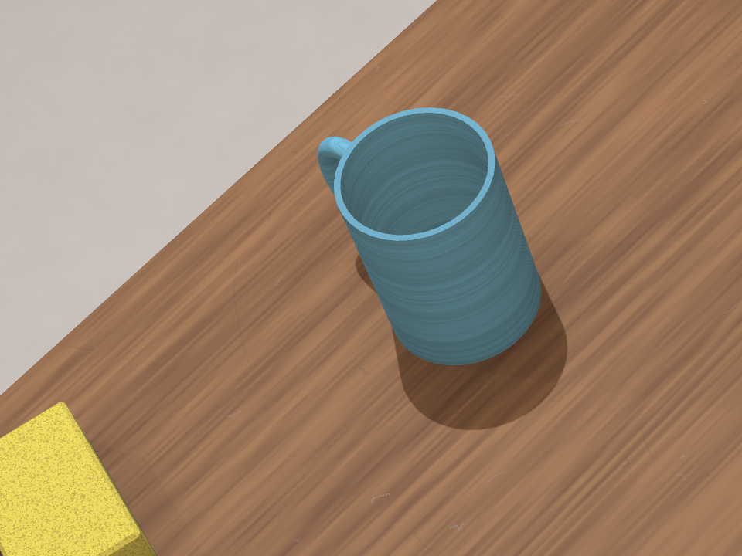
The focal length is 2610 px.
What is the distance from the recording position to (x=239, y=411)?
122.6 cm

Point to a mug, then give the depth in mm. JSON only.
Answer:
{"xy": [451, 266], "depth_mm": 1149}

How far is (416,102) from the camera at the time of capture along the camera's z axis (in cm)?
130.8

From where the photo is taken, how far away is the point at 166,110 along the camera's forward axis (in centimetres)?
245.6

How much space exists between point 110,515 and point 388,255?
6.75 inches

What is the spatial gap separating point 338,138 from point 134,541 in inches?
8.06

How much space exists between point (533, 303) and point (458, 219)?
0.312 ft

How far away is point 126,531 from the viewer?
1.16 metres

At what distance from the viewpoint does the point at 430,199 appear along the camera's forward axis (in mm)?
1221

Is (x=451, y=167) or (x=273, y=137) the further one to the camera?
(x=273, y=137)

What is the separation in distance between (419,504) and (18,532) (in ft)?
0.59

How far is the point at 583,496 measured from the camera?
3.779ft

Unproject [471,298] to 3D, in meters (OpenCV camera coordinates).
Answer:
(0.045, 0.009, 1.170)

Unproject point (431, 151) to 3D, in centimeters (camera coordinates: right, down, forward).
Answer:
(2.8, -5.8, 119.3)

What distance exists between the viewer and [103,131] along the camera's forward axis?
2461mm

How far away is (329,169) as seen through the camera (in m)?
1.22

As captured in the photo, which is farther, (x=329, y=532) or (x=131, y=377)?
(x=131, y=377)

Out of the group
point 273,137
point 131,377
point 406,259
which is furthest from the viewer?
point 273,137
